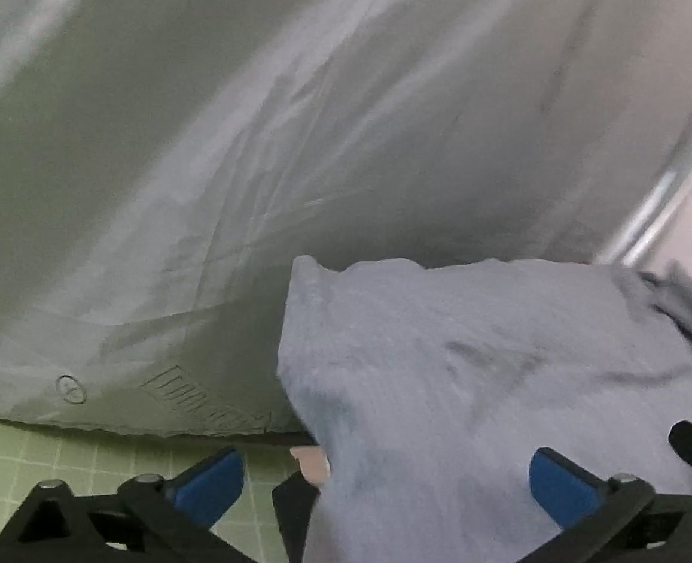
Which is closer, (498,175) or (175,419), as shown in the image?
(498,175)

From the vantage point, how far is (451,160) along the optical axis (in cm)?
27.7

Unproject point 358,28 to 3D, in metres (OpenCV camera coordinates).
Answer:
(0.004, -0.148, 0.231)

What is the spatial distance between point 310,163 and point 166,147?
90 mm

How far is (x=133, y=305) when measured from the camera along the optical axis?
28.2 centimetres

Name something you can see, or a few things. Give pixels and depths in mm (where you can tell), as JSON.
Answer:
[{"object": "large grey-white sheet", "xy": [267, 150], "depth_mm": 254}, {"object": "green gridded mat", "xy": [29, 461], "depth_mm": 304}, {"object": "light blue-grey garment", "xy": [477, 378]}]

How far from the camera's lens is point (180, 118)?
0.807 feet

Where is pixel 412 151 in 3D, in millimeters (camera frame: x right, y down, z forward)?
(39, -81, 268)

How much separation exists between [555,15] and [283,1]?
0.169 m

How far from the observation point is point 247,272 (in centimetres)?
28.2

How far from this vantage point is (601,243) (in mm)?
341

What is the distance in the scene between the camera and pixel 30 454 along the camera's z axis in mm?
311

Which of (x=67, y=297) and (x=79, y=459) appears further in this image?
(x=79, y=459)

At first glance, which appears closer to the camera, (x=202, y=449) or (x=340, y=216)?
(x=340, y=216)

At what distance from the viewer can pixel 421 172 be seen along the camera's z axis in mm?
277

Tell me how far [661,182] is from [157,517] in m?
0.413

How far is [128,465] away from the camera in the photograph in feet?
1.144

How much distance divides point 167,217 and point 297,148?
0.298 feet
